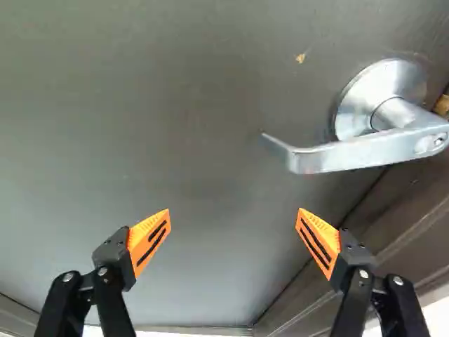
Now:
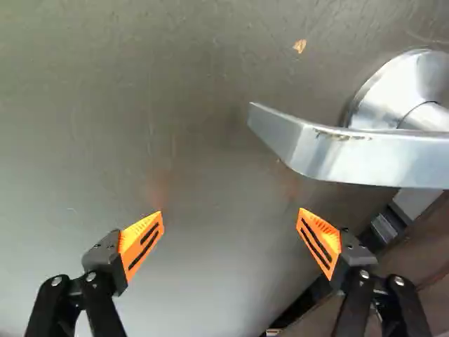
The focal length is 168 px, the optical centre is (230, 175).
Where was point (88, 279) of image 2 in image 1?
on the gripper
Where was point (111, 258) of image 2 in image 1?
on the gripper
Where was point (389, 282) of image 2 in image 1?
on the gripper
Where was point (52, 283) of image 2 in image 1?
on the gripper
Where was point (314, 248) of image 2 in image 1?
on the gripper
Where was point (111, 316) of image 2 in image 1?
on the gripper
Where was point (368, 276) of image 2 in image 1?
on the gripper
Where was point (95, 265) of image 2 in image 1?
on the gripper
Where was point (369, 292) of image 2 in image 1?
on the gripper
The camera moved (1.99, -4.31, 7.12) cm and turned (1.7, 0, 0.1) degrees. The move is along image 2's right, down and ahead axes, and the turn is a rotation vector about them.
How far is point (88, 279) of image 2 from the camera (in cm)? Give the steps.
Match in image 1: it moves with the camera, so can't triangulate
Depth by eye ≈ 9.9 cm
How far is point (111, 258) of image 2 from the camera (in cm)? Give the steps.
Match in image 1: it moves with the camera, so can't triangulate
Depth by eye ≈ 10.5 cm
